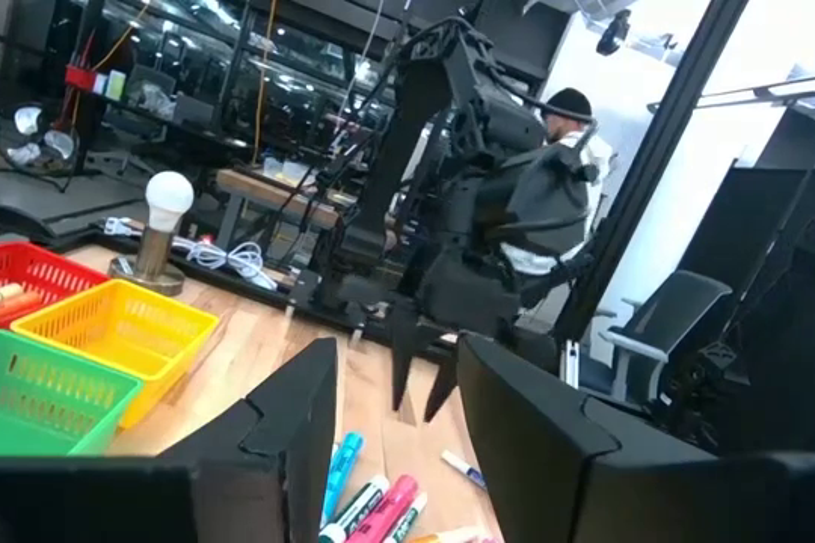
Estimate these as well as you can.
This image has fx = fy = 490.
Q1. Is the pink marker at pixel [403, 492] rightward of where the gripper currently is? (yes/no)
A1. Yes

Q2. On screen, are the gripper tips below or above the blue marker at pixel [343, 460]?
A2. Above

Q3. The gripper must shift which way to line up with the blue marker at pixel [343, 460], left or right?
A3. left

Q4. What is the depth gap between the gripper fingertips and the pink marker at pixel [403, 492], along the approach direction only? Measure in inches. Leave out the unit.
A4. 8.6

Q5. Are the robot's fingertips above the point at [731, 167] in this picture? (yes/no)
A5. No

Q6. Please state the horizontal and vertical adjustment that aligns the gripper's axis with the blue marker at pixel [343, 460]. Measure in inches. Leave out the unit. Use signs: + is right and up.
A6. (-0.9, -9.3)

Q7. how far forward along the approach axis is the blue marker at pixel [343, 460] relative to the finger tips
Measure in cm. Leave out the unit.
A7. 24.4

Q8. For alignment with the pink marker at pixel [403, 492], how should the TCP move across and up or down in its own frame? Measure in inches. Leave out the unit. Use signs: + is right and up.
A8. (1.0, -9.8)

